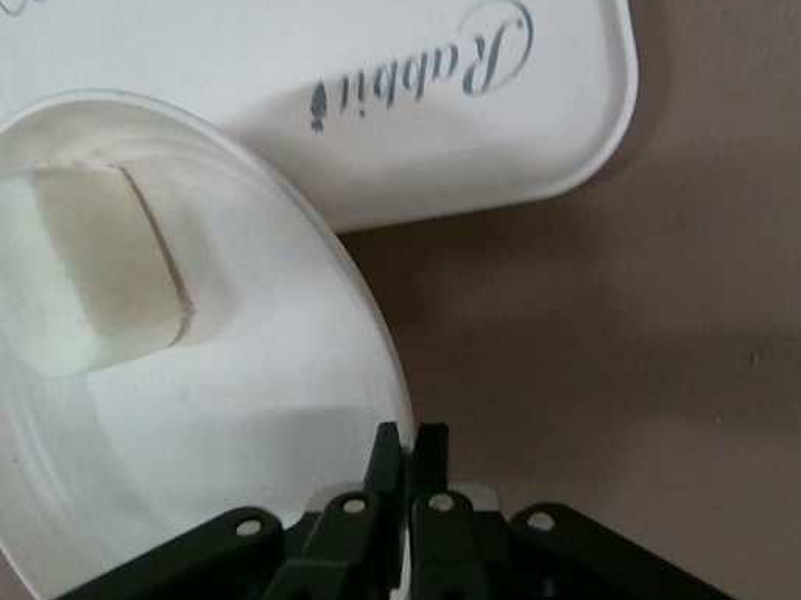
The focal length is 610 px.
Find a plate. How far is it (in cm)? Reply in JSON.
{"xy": [231, 485], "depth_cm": 20.6}
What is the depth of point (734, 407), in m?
0.186
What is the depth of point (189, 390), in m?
0.206
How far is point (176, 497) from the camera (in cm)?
21.7
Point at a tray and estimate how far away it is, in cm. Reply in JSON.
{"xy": [342, 31], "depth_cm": 20.7}
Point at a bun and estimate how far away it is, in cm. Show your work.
Position in the image: (89, 271)
Edge pixels: (39, 168), (114, 365)
Apparent span = sqrt((114 - 39)**2 + (365 - 168)**2) = 211 px
True span ~ 6.1 cm
Distance = focal length * true span / apparent span = 610 * 6.1 / 211 = 17.6 cm
